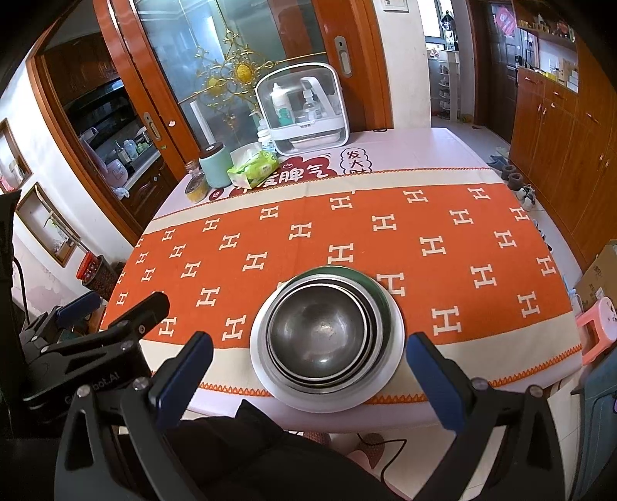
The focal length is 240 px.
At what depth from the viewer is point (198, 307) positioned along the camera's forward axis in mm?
434

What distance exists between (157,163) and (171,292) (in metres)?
1.668

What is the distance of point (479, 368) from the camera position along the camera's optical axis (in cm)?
24.7

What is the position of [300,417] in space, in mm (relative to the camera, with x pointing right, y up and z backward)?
(-12, -210, -276)

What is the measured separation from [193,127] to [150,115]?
23.9 centimetres

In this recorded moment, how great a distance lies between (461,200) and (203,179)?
77.1 cm

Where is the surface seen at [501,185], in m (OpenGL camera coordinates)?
(0.504, 0.210, -0.442)

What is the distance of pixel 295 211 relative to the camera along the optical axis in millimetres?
541

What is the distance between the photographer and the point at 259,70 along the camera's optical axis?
0.607 m

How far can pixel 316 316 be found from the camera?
0.879 feet

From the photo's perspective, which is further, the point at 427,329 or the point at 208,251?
the point at 208,251

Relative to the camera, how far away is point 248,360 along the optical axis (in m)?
0.345

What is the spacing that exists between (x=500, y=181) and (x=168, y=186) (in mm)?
2154

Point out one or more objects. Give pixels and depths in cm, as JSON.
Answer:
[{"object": "white plate", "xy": [393, 347], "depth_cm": 29.0}, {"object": "green plate", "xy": [378, 292], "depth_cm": 31.0}]

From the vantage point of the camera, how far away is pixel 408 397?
10.16 inches

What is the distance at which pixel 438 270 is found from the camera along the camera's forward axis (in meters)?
0.361

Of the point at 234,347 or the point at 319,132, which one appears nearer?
the point at 234,347

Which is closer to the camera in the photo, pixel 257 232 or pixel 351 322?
pixel 351 322
